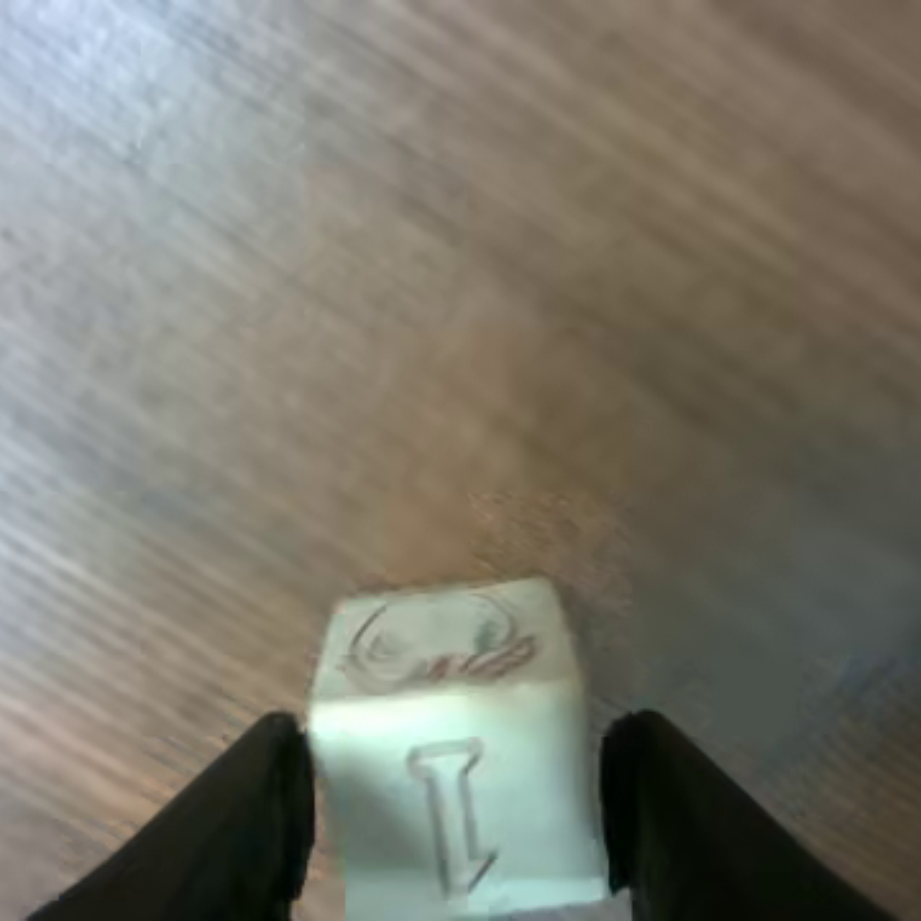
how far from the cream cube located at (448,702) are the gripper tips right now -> Measured from the fingertips, the cream cube located at (448,702) is 0.5in away.
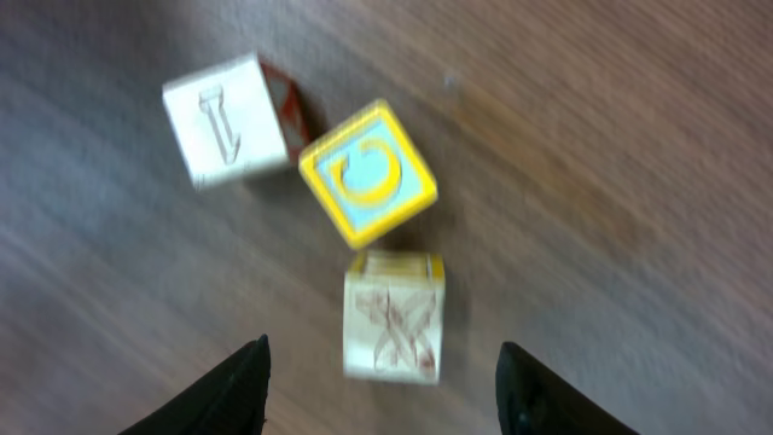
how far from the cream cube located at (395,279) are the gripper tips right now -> Measured from the fingertips, the cream cube located at (395,279) is 0.9in away.
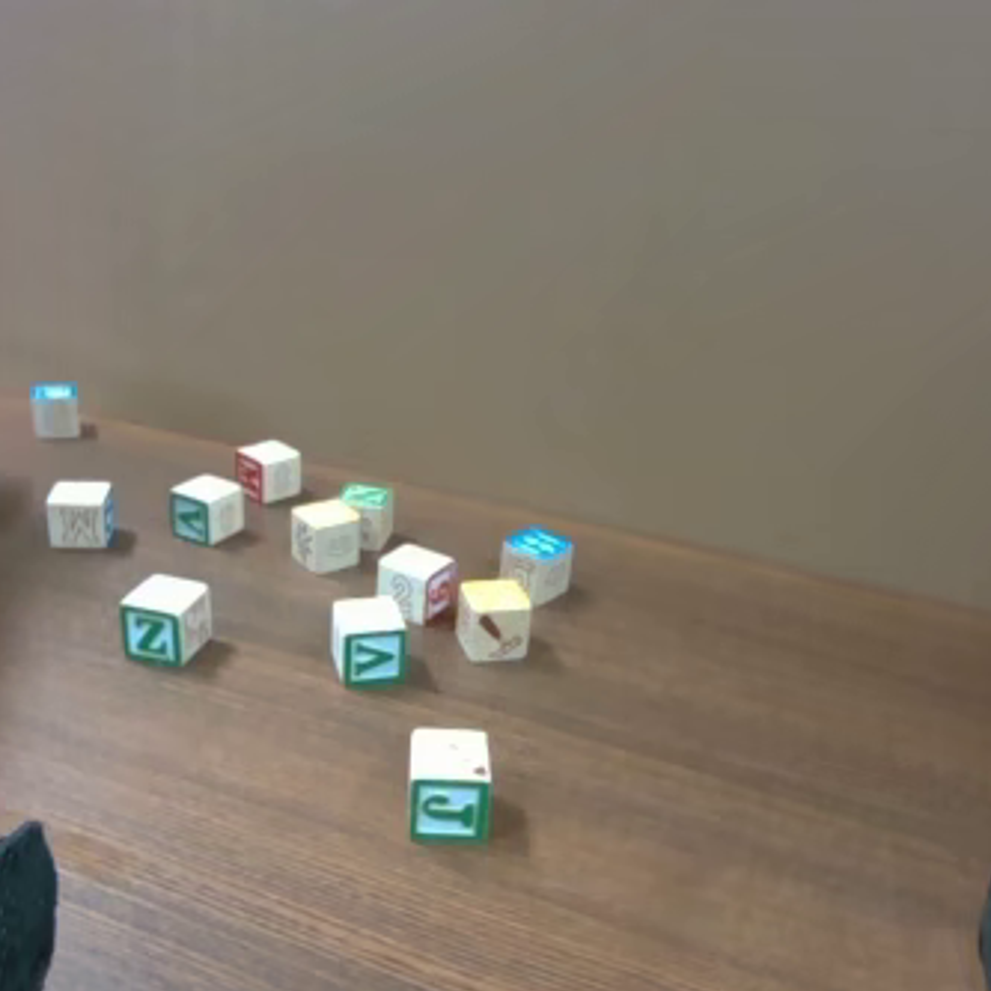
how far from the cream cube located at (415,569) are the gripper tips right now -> Measured from the fingertips, the cream cube located at (415,569) is 16.1in away.
